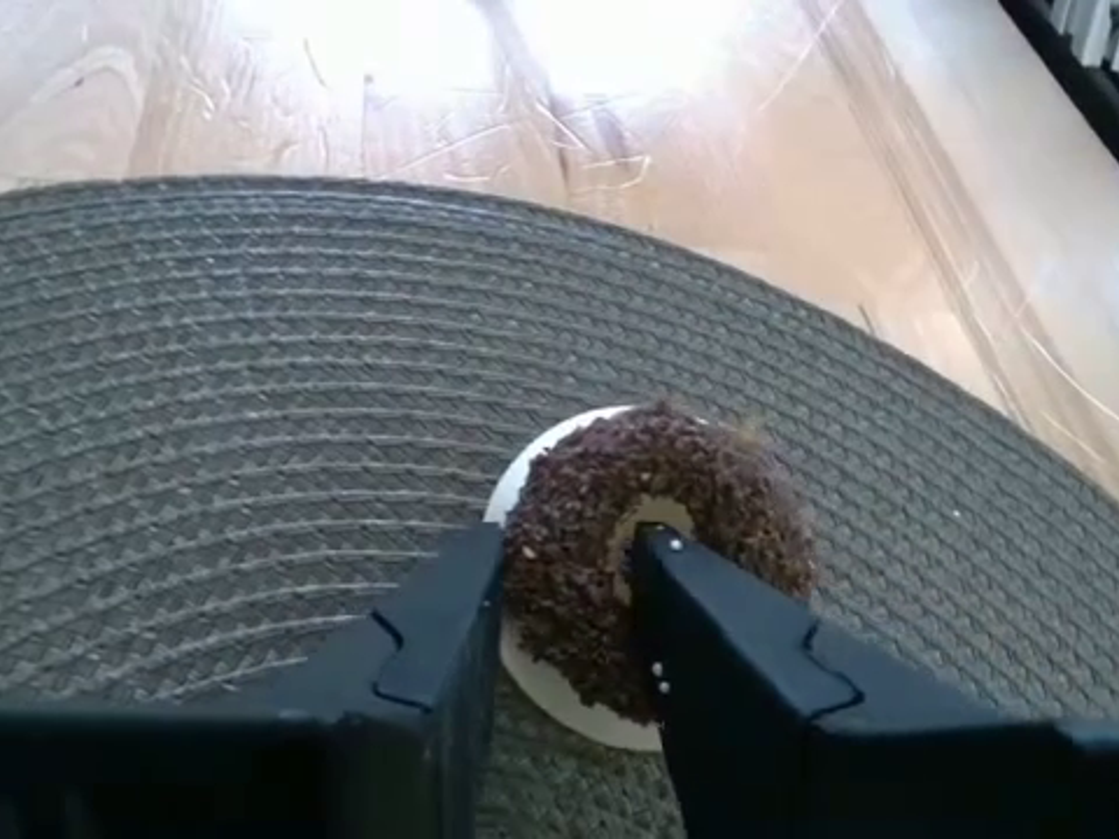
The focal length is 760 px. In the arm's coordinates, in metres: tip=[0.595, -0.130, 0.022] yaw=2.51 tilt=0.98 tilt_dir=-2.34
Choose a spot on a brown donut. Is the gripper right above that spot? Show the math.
Brown donut: at (649, 455)
Spot straight below the gripper: (552, 559)
Error right in the image ~ 0.008 m
Error up in the image ~ 0.007 m
Image right, in the arm's axes = (cos(yaw), sin(yaw)) = (cos(2.51), sin(2.51)) = (-0.807, 0.590)
Image up, in the arm's axes = (-sin(yaw), cos(yaw)) = (-0.590, -0.807)
Move = error right * image right + error up * image up = 0.008 * (-0.807, 0.590) + 0.007 * (-0.590, -0.807) = (-0.011, -0.001) m
Target = tip + move = (0.595, -0.130) + (-0.011, -0.001) = (0.584, -0.131) m
Length of the move = sqrt((-0.011)**2 + (-0.001)**2) = 0.011 m
Lined up (within 0.02 m)? 0.011 < 0.02, so yes
